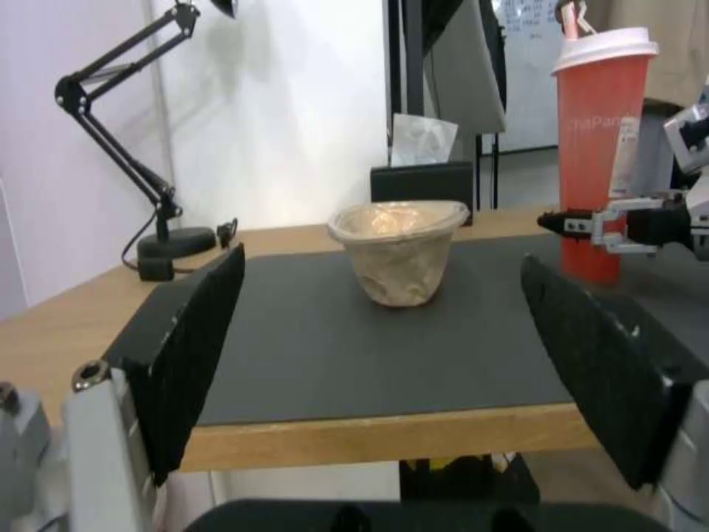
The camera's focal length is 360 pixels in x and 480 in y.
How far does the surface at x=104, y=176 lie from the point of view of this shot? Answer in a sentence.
The z-distance from the camera to the surface at x=104, y=176 is 88 centimetres.
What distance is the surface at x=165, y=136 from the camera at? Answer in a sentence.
The distance between the lens and the surface at x=165, y=136 is 83 centimetres.
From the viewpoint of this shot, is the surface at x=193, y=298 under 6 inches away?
yes
